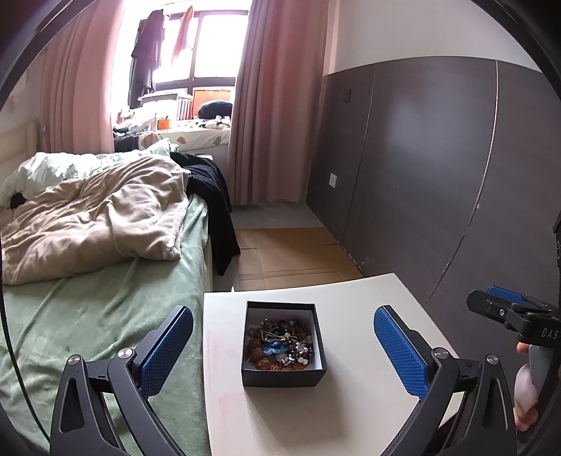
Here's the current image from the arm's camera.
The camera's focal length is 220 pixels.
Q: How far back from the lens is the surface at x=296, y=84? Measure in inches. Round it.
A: 50
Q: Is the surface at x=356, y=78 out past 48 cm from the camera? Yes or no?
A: yes
